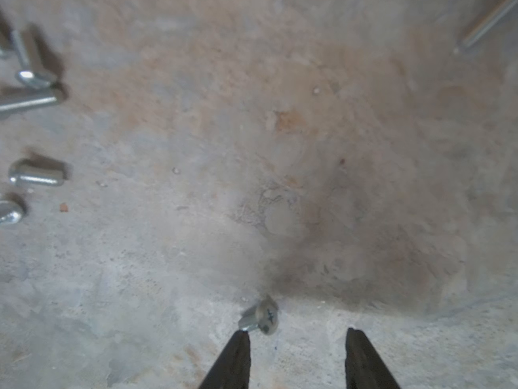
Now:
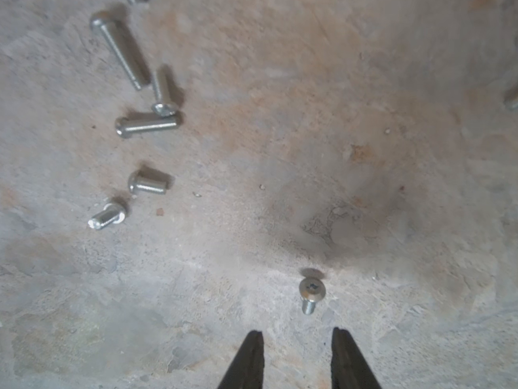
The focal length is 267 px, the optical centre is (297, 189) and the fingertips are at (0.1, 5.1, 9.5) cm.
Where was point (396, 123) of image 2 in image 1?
[325, 80]
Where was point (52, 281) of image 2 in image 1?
out of view
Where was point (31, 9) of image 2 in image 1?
out of view
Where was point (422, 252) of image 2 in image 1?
[375, 238]
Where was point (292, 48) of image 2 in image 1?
out of view
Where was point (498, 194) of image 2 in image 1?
[460, 161]
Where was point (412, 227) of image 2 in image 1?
[360, 208]
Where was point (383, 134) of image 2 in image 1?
[311, 94]
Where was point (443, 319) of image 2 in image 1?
[408, 315]
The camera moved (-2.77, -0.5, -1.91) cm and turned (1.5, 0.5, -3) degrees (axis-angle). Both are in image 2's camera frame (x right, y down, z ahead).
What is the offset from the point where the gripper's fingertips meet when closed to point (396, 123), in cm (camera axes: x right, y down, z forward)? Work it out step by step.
Same point in image 1: (325, 80)
Lens distortion: small
With the camera's turn undone = (325, 80) rotated by (-1.5, -0.5, 3) degrees = (328, 90)
Shift in x = 328 − 396 = -68 px
Pixels from centre = 328 − 297 = 31 px
Depth = (focal length × move right − pixels from centre × move ahead) / shift = (267 × (-2.77) − 31 × (-1.91)) / (-68) = (-739.59 − (-59.21)) / (-68) = -680.38 / (-68) = 10.0 cm
Right of the camera ≈ 3.7 cm
Down from the camera ≈ -2.3 cm
From the fingertips = (right, down, depth) − fingertips = (3.7, -2.3, 10.0) − (0.1, 5.1, 9.5) = (3.6, -7.4, 0.5) cm
Between the fingers? no
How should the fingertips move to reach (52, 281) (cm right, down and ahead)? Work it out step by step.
Same point in image 1: out of view, so can't triangulate
Depth by eye ≈ 13.2 cm
Right of the camera ≈ -12.1 cm
Down from the camera ≈ 4.2 cm
From the fingertips = (right, down, depth) − fingertips = (-12.1, 4.2, 13.2) − (0.1, 5.1, 9.5) = (-12.2, -0.9, 3.7) cm
Between the fingers? no
